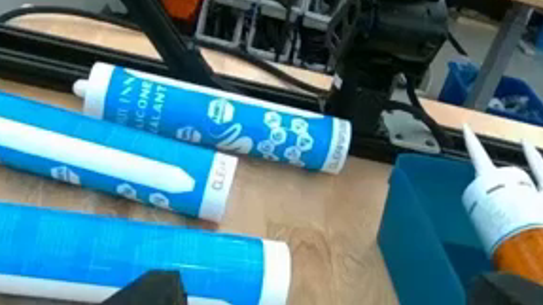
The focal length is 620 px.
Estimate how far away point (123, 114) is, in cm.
47.5
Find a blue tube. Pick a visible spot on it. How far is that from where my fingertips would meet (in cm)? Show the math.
Where the fingertips would meet: pixel (324, 282), depth ≈ 10.9 cm
Blue tube: pixel (201, 116), depth ≈ 48.4 cm
Ahead = object depth - fingertip depth = 48.4 - 10.9 = 37.5 cm
Right of the fingertips ≈ -6.0 cm
Down from the fingertips ≈ -6.6 cm
Distance = √(ahead² + right² + down²) = √(37.5² + (-6.0)² + (-6.6)²) = 38.5 cm
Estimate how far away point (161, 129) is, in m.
0.48
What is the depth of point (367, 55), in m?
0.53
